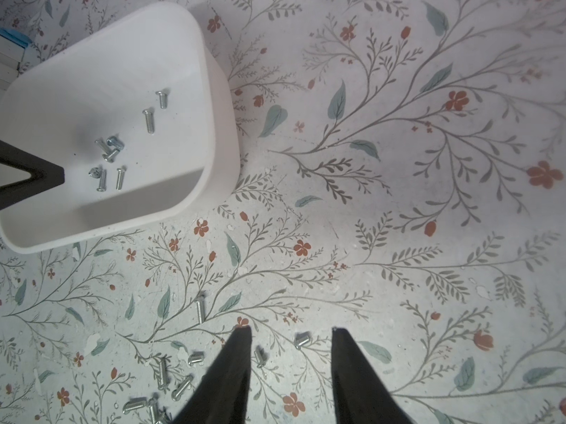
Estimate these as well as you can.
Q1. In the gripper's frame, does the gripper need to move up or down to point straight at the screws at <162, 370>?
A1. To aim directly at the screws at <162, 370>, the end effector must shift, in its own frame, down.

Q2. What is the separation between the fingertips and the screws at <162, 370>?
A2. Measured at the fingertips, my distance to the screws at <162, 370> is 0.21 m.

